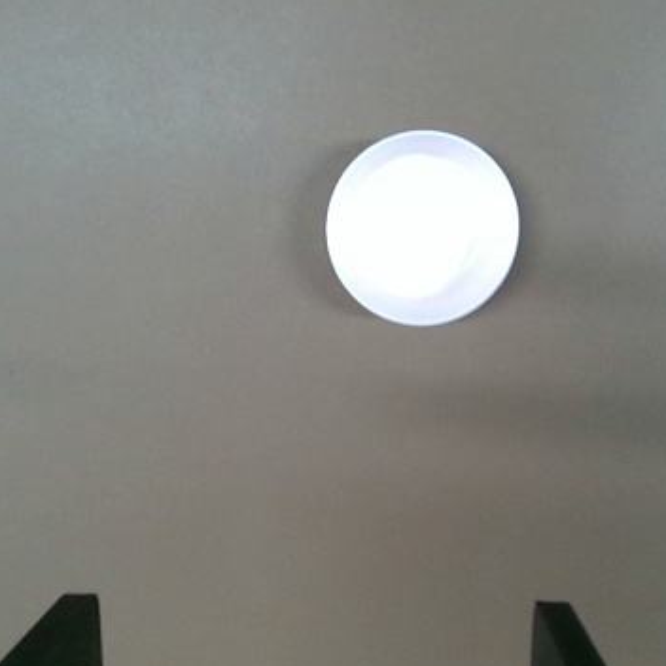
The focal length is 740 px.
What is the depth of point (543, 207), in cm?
49.2
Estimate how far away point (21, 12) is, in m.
0.466
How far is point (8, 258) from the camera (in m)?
0.505
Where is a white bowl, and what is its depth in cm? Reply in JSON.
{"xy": [422, 210], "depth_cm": 48.5}
